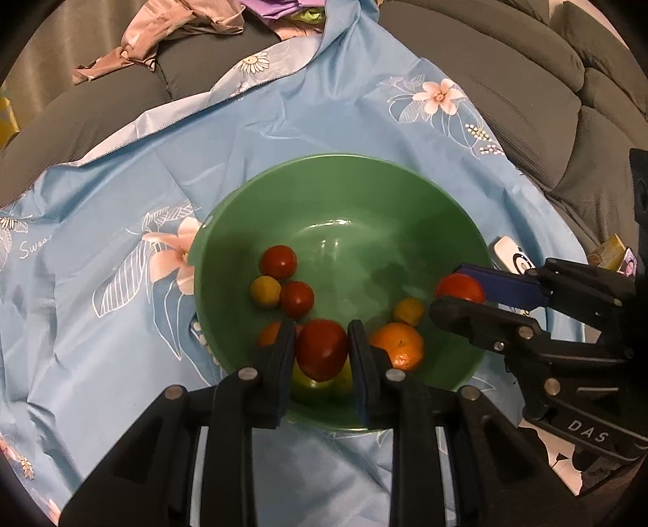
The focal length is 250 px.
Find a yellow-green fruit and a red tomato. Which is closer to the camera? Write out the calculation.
Yellow-green fruit: at (264, 290), depth ≈ 19.4 cm
Red tomato: at (320, 348), depth ≈ 10.5 cm
Compare the depths: 10.5 < 19.4
Answer: red tomato
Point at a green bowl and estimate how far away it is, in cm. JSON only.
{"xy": [374, 235], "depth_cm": 24.2}
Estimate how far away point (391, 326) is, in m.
0.173
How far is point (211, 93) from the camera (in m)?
0.328
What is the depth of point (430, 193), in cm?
19.1
